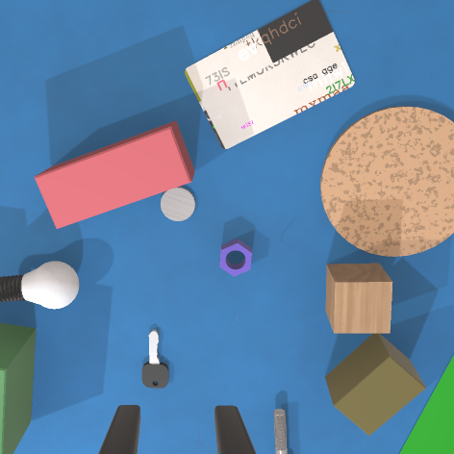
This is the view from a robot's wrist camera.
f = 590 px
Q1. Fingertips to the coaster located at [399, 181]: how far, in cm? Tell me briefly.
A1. 24.2 cm away.

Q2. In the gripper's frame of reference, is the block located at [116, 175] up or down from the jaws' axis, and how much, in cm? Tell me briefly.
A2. Just 3.7 cm up.

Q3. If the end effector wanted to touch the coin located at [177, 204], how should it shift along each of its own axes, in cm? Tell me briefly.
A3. Move 0.1 cm to the left, 1.4 cm up and 21.4 cm forward.

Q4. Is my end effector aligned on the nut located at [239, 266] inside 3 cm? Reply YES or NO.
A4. NO

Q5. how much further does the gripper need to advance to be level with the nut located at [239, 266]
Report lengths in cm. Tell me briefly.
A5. 20.8 cm from the fingertips.

